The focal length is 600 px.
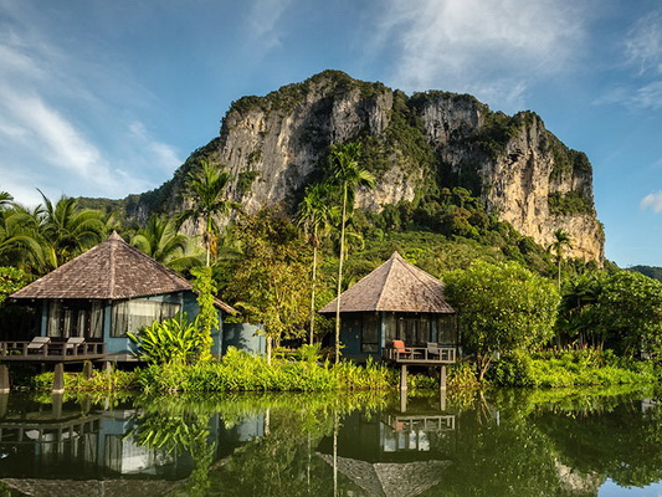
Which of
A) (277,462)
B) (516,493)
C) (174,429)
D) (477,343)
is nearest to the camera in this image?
(516,493)

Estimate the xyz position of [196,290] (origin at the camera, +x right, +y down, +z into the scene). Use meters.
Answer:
(-4.96, 1.56, 22.89)

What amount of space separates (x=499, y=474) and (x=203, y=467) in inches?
202

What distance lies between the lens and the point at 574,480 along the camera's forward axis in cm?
990

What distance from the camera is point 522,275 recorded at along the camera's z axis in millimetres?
23766

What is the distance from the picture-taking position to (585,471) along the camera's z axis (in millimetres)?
10472

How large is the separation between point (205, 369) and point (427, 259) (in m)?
35.6

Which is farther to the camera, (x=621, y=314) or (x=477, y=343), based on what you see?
(x=621, y=314)

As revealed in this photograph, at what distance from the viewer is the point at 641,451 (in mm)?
12142

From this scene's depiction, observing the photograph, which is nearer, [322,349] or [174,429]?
[174,429]

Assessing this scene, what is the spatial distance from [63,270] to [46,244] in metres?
4.83

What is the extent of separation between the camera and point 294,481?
9779 millimetres

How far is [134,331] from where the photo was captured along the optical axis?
2169 cm

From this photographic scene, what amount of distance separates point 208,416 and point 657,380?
23.5m

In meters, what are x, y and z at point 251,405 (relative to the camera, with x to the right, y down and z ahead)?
(-2.28, 4.57, 17.64)

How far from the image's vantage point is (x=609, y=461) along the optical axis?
11195 mm

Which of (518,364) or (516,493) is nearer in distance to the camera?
(516,493)

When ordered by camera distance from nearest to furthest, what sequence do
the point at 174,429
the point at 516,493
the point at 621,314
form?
the point at 516,493 → the point at 174,429 → the point at 621,314

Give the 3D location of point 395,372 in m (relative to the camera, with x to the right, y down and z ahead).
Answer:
(2.47, 4.69, 22.49)

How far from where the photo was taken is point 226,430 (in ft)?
45.0

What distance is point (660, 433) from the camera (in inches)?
564

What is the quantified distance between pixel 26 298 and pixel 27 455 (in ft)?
36.2

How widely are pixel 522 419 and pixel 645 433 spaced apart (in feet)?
10.1
